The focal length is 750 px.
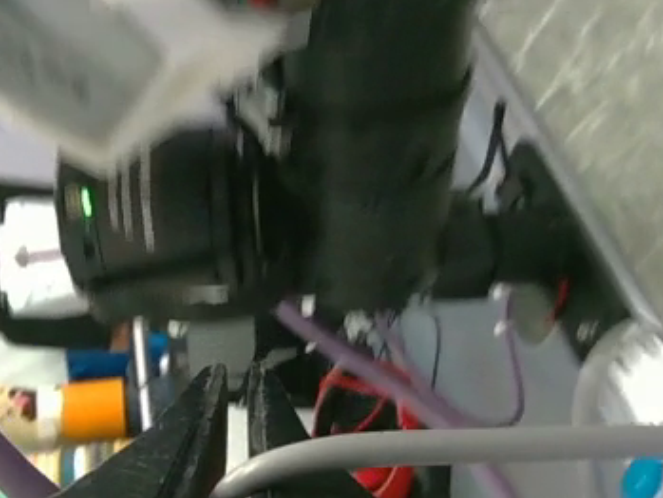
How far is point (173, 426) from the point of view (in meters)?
0.10

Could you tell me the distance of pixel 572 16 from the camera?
608mm

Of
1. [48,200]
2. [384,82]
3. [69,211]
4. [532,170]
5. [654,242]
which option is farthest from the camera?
[532,170]

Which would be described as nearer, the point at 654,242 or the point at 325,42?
the point at 325,42

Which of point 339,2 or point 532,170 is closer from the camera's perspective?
point 339,2

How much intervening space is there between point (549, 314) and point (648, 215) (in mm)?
139

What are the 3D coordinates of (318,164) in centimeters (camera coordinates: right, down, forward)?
(-0.4, -2.4, 21.2)

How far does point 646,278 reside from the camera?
1.748 ft

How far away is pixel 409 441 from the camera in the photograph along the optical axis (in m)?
0.10

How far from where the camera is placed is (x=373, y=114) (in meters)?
0.20

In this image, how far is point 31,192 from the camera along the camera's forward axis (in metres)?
0.43

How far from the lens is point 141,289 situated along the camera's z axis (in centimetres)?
23.1

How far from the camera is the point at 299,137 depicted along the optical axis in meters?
0.21

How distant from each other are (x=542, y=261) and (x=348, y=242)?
40.9 cm

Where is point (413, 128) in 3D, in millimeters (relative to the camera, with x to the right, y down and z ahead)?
(21, -32, 203)

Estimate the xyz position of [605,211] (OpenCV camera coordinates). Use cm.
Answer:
(20.2, -2.7, 57.7)

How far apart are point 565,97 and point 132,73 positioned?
0.54 m

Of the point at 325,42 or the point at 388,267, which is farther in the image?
the point at 388,267

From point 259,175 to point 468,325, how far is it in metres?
0.60

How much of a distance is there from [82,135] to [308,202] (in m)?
0.09

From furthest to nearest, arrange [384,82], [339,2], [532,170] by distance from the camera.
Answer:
[532,170], [384,82], [339,2]

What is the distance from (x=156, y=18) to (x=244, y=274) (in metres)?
0.10

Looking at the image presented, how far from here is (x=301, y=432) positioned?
106mm
